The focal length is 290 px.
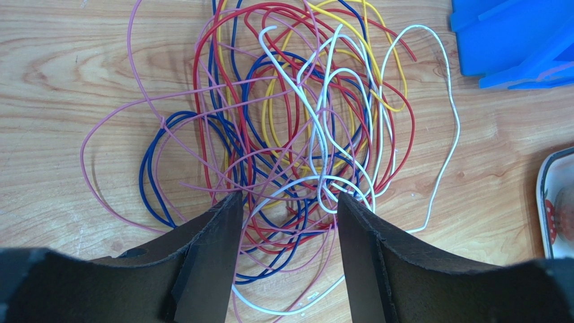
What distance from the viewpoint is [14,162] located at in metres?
0.14

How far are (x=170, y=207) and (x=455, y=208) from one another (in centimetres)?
23.9

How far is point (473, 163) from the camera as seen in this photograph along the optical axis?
0.28 m

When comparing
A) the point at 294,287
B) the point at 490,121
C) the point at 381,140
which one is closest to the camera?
the point at 294,287

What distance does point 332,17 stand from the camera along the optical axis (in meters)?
0.20

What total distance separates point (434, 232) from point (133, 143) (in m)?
0.24

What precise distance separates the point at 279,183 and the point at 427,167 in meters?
0.14

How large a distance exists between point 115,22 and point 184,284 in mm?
155

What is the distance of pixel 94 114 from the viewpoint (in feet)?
0.49

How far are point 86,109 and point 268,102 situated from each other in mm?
101

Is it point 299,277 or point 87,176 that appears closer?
point 87,176

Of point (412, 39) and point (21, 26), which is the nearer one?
point (21, 26)

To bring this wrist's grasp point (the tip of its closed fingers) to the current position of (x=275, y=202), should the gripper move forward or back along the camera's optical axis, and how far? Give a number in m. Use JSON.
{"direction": "forward", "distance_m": 0.040}

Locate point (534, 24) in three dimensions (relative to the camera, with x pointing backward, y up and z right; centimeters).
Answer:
(-21.1, 10.2, 17.8)

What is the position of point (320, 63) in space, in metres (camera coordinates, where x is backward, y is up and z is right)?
(-0.199, 0.069, 0.020)

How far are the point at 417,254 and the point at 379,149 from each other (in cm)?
15.7

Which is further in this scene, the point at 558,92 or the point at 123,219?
the point at 558,92

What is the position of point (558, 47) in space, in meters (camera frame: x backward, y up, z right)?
(-0.200, 0.081, 0.185)

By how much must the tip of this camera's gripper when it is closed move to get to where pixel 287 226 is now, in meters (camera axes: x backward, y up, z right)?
(-0.040, -0.022, -0.002)

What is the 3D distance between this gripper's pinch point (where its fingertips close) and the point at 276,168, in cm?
4.1

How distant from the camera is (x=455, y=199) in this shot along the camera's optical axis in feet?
0.87

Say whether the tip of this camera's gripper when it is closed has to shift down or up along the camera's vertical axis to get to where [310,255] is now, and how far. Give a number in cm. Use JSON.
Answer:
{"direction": "down", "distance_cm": 4.4}

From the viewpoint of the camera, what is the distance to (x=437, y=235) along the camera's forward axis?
252 mm

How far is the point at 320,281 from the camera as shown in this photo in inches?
7.97

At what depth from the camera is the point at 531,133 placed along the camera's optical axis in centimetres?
32.1

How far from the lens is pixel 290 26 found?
0.638 feet

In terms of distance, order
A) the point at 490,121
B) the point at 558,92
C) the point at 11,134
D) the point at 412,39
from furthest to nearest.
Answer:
the point at 558,92, the point at 490,121, the point at 412,39, the point at 11,134
